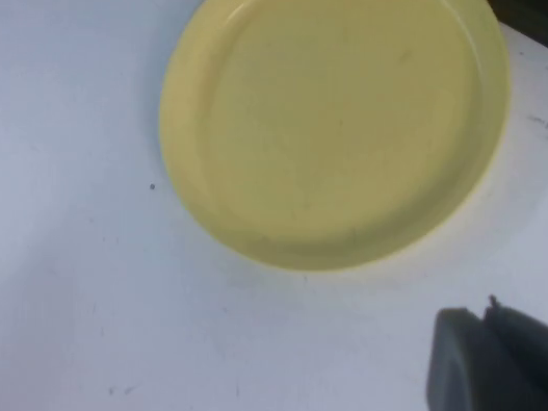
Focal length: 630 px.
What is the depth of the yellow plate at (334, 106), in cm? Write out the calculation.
Actual span ≈ 20.2 cm
Opposite edges: (160, 123), (503, 123)
Span in the image = 503 - 160 = 343 px
Distance = focal length × actual span / span in the image = 630 × 20.2 / 343 = 37.1 cm
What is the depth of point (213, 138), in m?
0.393
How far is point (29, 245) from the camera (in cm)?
42.6
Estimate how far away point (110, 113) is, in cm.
42.4
